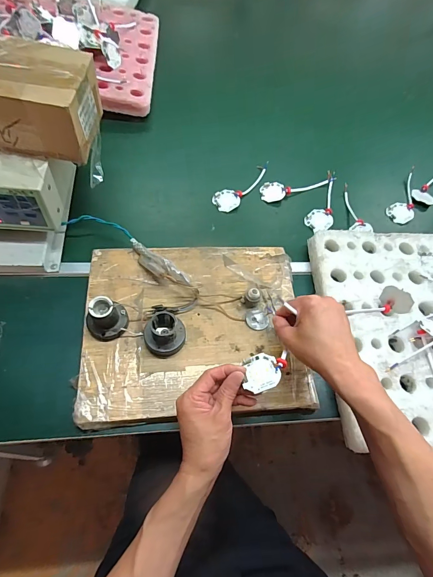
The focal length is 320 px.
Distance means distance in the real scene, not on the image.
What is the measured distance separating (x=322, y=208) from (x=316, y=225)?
56 mm

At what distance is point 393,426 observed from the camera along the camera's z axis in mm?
322

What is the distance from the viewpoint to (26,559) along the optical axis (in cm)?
87.7

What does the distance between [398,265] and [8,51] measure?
2.163 ft

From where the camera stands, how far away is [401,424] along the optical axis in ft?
1.072

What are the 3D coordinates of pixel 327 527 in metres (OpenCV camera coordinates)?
(0.365, 0.784, 0.989)

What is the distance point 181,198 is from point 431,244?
47.5 centimetres

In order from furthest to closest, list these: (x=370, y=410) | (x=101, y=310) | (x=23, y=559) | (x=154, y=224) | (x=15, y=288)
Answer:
(x=23, y=559), (x=154, y=224), (x=15, y=288), (x=101, y=310), (x=370, y=410)

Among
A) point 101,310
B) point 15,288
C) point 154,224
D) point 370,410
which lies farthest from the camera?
point 154,224

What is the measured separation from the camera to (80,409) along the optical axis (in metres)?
0.416

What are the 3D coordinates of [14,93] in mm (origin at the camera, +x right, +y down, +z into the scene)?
(-246, -236, 425)

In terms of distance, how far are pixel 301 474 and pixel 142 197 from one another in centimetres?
101.8

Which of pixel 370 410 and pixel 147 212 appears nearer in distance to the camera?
pixel 370 410

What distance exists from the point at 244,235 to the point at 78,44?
0.537 metres

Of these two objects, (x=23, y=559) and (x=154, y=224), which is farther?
(x=23, y=559)

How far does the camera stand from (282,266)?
0.560 metres

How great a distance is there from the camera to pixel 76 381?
0.437 m

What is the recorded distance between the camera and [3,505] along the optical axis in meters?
0.882

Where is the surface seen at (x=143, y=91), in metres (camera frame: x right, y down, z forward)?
(-0.155, -0.415, 0.738)

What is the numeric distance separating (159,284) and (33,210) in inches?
8.15

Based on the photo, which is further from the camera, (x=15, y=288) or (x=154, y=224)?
(x=154, y=224)

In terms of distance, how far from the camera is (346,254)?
1.871 feet

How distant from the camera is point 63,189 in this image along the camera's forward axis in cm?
55.6
